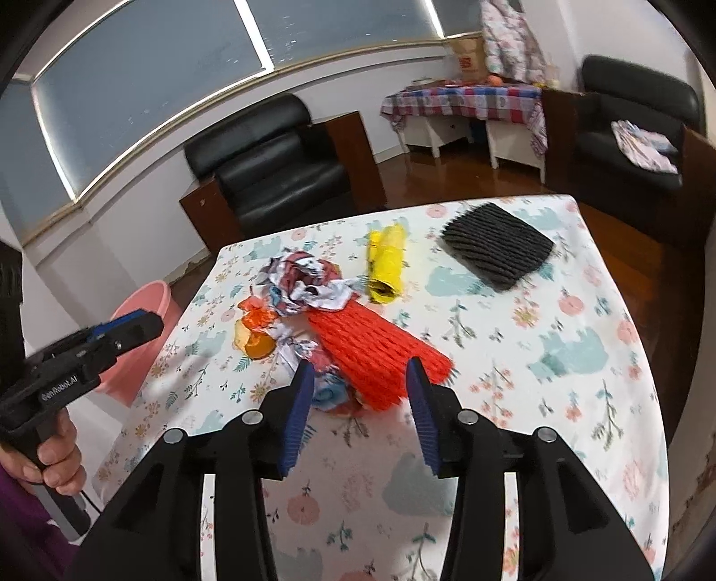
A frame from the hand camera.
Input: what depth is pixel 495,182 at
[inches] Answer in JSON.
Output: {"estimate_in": 52.4}
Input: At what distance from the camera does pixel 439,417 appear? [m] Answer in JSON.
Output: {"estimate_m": 0.080}
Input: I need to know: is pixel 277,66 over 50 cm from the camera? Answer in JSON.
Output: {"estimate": true}
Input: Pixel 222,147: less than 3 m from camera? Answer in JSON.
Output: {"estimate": true}
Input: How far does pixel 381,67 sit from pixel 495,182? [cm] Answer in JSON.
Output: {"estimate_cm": 130.4}
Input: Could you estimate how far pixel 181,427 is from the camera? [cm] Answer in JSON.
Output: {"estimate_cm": 20.3}
